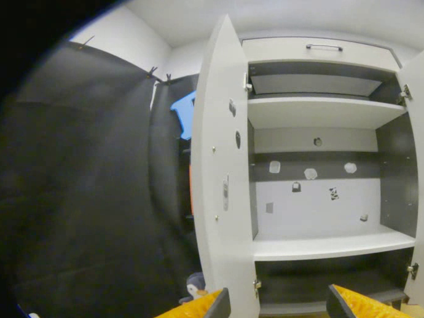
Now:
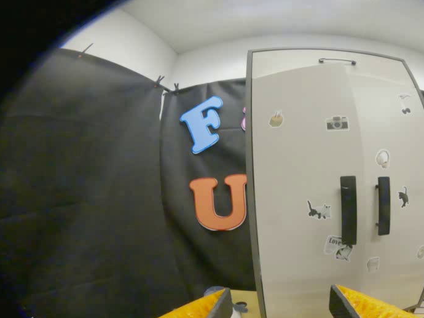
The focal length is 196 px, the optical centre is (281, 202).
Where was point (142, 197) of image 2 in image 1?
[130, 183]
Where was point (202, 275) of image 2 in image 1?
[188, 262]
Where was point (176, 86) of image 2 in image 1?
[168, 77]
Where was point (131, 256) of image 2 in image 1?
[117, 243]
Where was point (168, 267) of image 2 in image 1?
[154, 256]
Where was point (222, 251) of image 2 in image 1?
hidden
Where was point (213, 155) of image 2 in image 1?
hidden
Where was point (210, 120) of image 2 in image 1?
hidden
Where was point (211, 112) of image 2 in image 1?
hidden
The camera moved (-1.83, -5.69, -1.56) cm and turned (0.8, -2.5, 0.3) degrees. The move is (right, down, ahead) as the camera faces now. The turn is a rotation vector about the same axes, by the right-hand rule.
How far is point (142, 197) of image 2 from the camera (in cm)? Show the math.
Match in image 1: (130, 183)
Lens distortion: too large to triangulate
Depth by eye ≈ 76.2 cm
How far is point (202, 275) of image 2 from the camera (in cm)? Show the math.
Match in image 1: (188, 262)
Lens distortion: too large to triangulate
Depth by eye ≈ 97.9 cm
